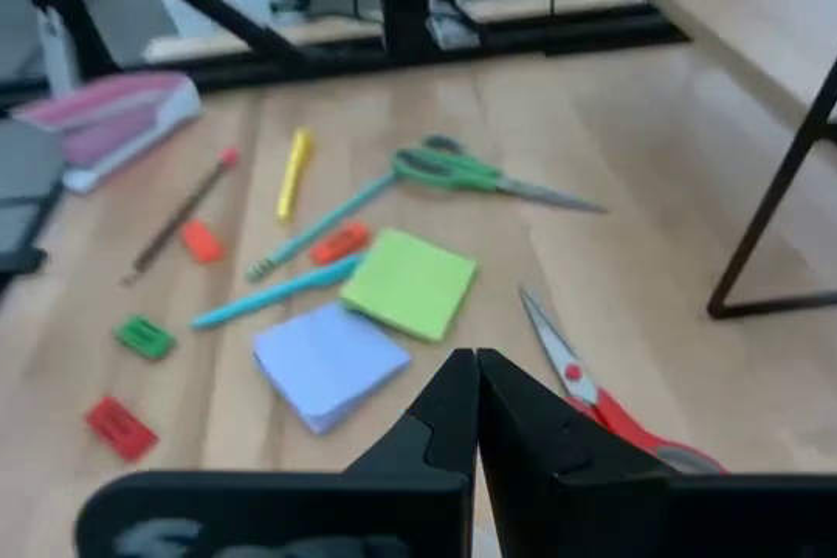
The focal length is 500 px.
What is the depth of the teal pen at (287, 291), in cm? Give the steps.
True span ≈ 12.4 cm
Edge pixels: (195, 328), (358, 263)
Span in pixels = √((358 − 195)² + (328 − 263)²) = 175 px
Depth = focal length × true span / span in pixels = 500 × 12.4 / 175 = 35.4 cm
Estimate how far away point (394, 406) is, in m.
0.305
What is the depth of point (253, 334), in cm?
34.9
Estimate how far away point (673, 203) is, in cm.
40.8
